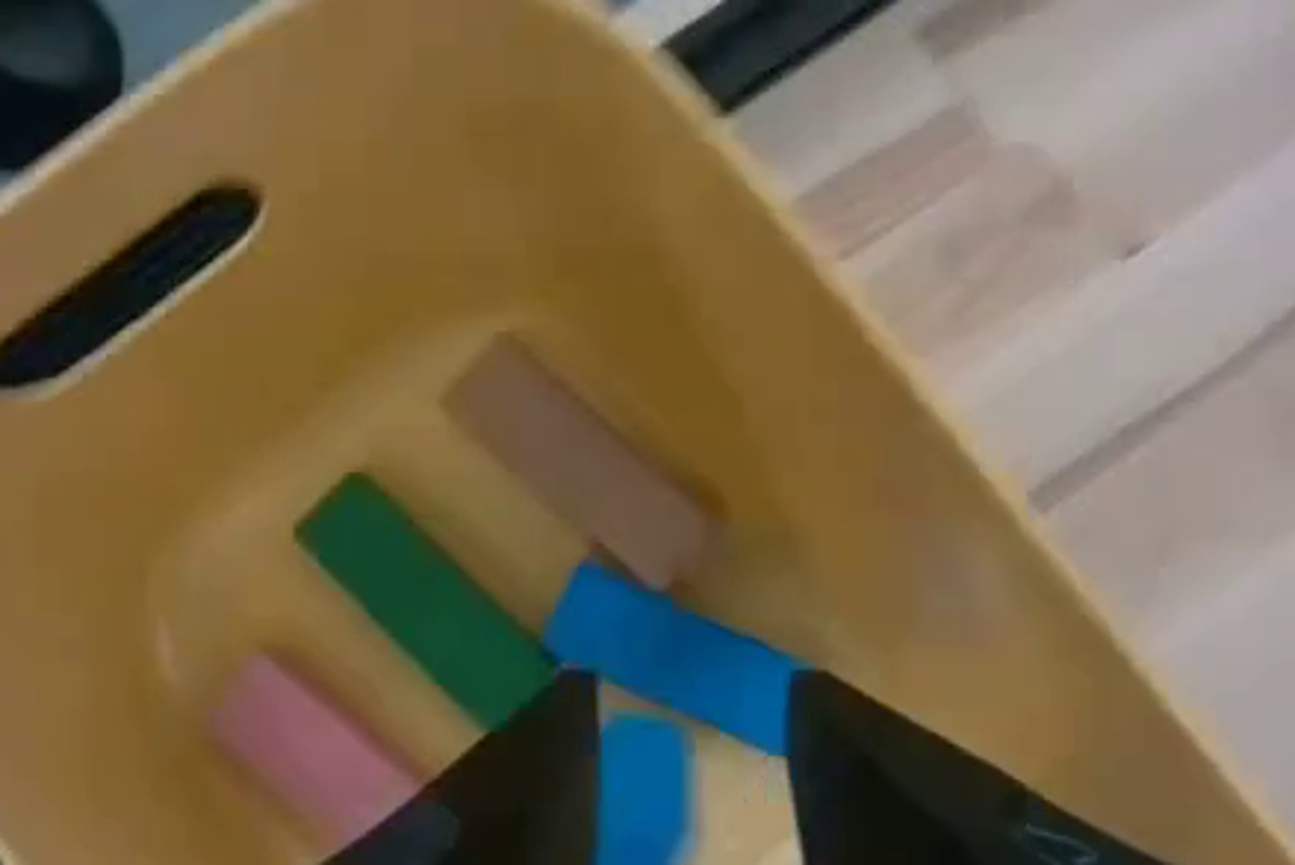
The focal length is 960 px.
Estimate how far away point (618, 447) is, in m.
0.25
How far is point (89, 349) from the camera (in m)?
0.19
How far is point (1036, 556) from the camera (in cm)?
14.2
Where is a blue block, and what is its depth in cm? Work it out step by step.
Location: (682, 662)
Endpoints: (659, 701), (698, 619)
Size in pixels = √((698 − 659)² + (701 − 619)²) = 91 px
True size ≈ 2.3 cm
Distance = focal length × true size ÷ size in pixels = 960 × 2.3 ÷ 91 = 24.3 cm
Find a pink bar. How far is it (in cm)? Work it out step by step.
Location: (284, 727)
Endpoints: (275, 789), (343, 712)
Size in pixels = √((343 − 275)² + (789 − 712)²) = 103 px
True size ≈ 2.7 cm
Distance = focal length × true size ÷ size in pixels = 960 × 2.7 ÷ 103 = 25.2 cm
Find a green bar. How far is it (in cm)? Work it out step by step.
Location: (402, 577)
Endpoints: (390, 636), (459, 567)
Size in pixels = √((459 − 390)² + (636 − 567)²) = 98 px
True size ≈ 2.5 cm
Distance = focal length × true size ÷ size in pixels = 960 × 2.5 ÷ 98 = 24.5 cm
